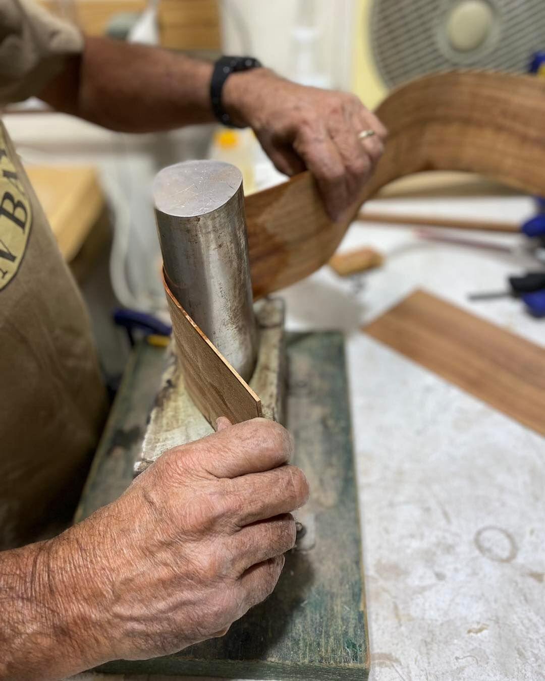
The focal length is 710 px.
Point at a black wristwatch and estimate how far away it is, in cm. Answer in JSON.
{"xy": [221, 79], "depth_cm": 68.5}
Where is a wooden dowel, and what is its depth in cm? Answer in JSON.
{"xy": [438, 221], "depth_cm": 97.8}
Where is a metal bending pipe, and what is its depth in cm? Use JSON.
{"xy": [208, 252], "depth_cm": 47.5}
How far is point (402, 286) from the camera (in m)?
0.875
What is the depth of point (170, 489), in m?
0.445
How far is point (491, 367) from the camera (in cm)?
74.1
